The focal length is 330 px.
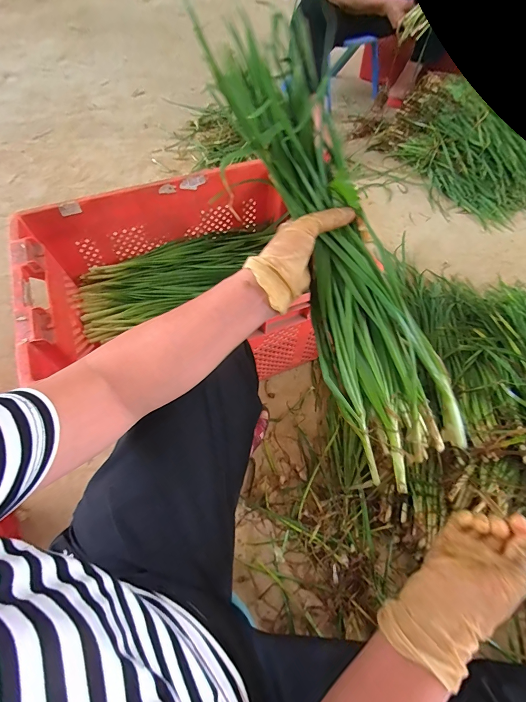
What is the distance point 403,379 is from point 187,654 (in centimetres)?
30.9

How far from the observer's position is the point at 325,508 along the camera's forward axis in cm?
66.4

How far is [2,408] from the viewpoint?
230 millimetres

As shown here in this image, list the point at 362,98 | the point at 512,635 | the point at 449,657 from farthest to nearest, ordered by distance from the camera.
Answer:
the point at 362,98 > the point at 512,635 > the point at 449,657

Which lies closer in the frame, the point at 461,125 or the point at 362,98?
the point at 461,125

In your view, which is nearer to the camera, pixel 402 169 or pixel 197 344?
pixel 197 344

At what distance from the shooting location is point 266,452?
728 millimetres

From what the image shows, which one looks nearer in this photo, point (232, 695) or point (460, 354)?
point (232, 695)

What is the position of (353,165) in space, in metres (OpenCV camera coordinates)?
(0.345, -0.706, 1.255)

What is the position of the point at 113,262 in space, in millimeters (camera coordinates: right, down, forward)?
(-370, -218, 801)

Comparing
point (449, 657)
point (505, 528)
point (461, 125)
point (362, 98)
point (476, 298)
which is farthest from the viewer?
point (362, 98)

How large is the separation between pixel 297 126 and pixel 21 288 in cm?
50.4

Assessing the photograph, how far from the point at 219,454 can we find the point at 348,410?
150 millimetres

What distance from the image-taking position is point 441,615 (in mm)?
287

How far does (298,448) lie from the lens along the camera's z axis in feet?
2.416

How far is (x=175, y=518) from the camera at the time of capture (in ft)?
1.167

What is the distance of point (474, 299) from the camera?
35.99 inches

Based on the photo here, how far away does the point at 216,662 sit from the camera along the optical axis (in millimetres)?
295

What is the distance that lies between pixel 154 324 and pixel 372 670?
360mm

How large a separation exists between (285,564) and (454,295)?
802 millimetres

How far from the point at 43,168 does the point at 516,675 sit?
1797mm

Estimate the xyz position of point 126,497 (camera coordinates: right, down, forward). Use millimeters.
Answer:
(-147, 156, 352)

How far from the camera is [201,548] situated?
0.376 m
